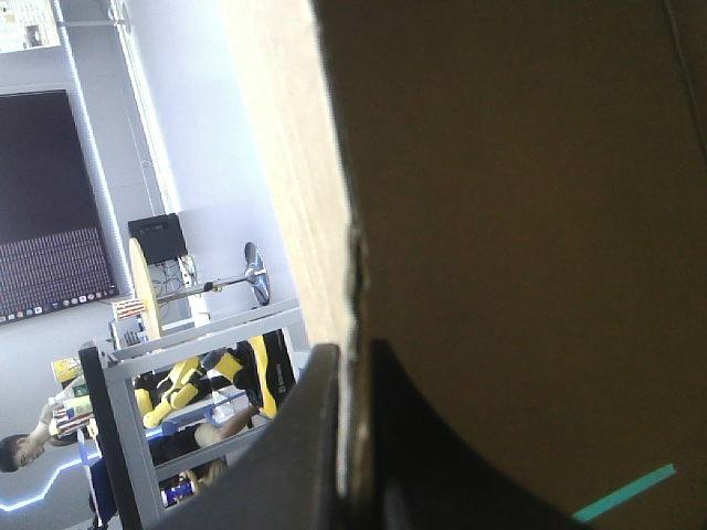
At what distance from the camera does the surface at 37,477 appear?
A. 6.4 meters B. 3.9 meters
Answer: B.
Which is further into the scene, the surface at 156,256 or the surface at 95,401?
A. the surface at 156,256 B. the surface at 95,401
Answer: A.
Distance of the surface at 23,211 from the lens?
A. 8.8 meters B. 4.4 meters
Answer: B.
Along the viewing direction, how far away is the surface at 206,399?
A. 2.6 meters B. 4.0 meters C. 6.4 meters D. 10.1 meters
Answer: B.
